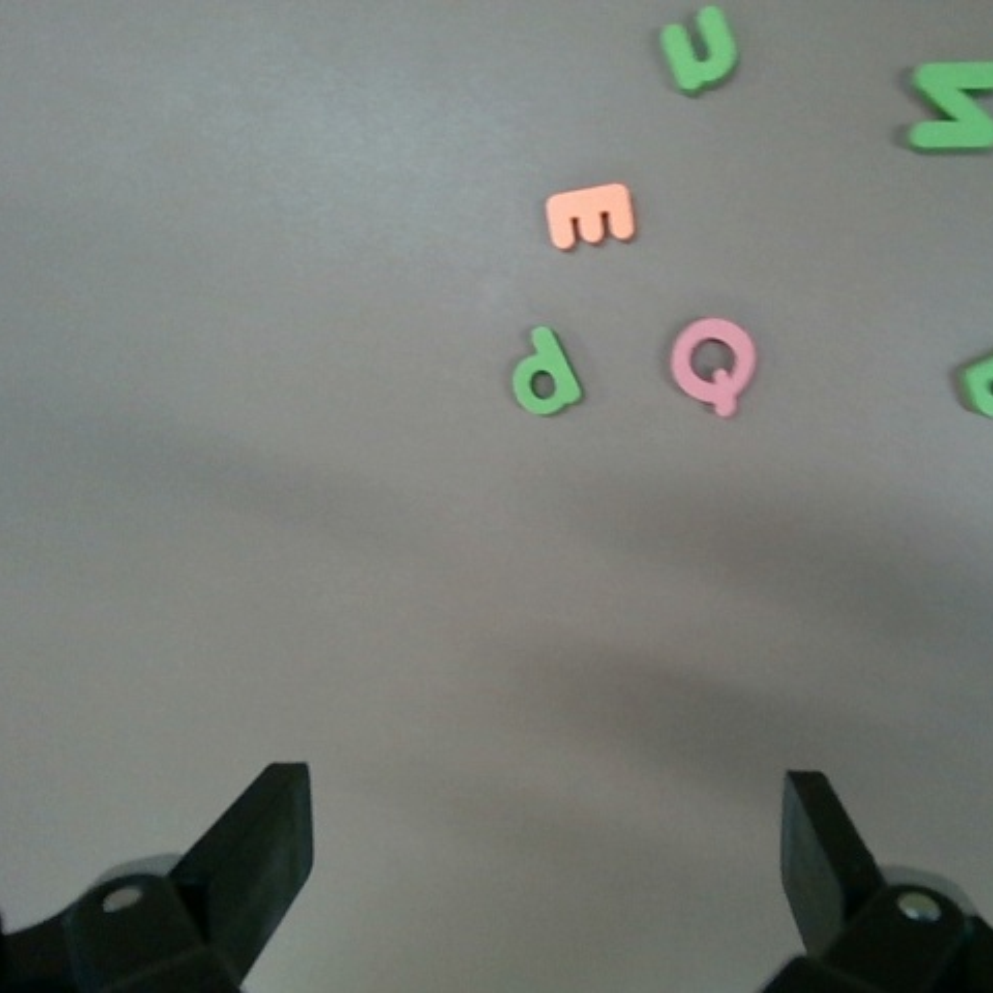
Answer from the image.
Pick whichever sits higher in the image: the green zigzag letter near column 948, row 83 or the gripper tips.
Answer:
the green zigzag letter near column 948, row 83
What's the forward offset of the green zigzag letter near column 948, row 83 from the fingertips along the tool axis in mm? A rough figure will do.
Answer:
150 millimetres
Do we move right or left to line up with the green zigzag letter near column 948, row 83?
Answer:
right
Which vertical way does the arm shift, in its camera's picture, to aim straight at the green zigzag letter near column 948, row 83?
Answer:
up
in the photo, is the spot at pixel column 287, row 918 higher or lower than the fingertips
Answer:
lower
